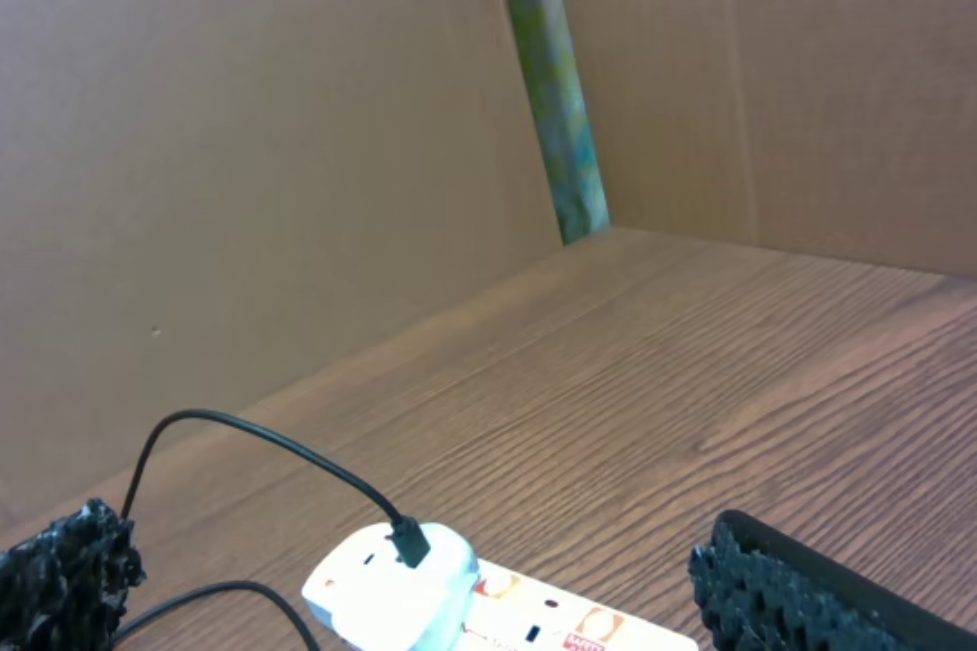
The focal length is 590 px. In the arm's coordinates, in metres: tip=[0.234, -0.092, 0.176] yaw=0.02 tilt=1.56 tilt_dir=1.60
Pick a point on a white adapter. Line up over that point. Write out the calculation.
White adapter: pixel (397, 606)
Spot straight below the gripper: below the picture
Error right in the picture: about -0.062 m
Error up in the picture: about 0.110 m
Picture right, in the arm's axes = (cos(yaw), sin(yaw)) = (cos(0.02), sin(0.02)) = (1.000, 0.020)
Picture up, in the arm's axes = (-sin(yaw), cos(yaw)) = (-0.020, 1.000)
Move = error right * picture right + error up * picture up = -0.062 * (1.000, 0.020) + 0.110 * (-0.020, 1.000) = (-0.064, 0.109) m
Goal = tip + move = (0.234, -0.092) + (-0.064, 0.109) = (0.170, 0.017) m
Length of the move = sqrt((-0.064)^2 + 0.109^2) = 0.126 m
Already lined up (within 0.02 m)? 0.126 >= 0.02, so no
